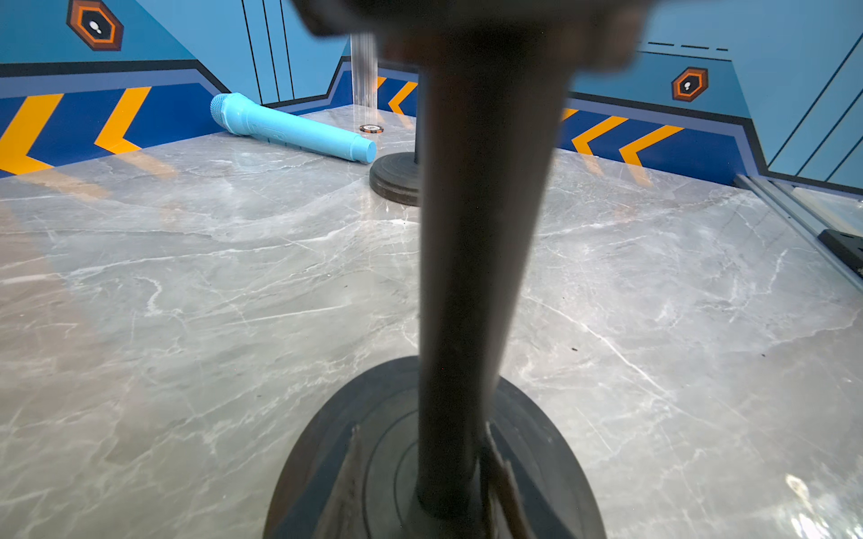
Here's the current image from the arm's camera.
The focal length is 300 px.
Operator: Quick one: is the microphone at (247,118) leftward of the tool tip?
(A) No (B) Yes
Robot: (B) Yes
Operator: Project the fingertip-to-microphone at (247,118) vector onto the approach axis: how long is it?
(A) 683 mm (B) 373 mm
Robot: (B) 373 mm
